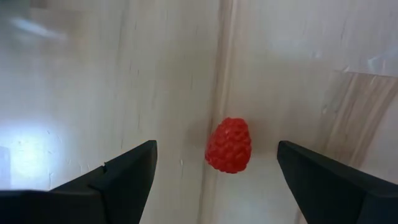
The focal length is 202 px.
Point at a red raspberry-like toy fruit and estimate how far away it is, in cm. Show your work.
Location: (229, 144)
Opposite edges: (224, 171), (235, 117)
Size in pixels = sqrt((235 - 224)^2 + (171 - 117)^2) = 55 px
Physical size: about 2.8 cm
Depth = focal length * physical size / size in pixels = 202 * 2.8 / 55 = 10.3 cm
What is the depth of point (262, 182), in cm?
11.6
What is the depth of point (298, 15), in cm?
9.8
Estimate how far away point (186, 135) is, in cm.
11.9
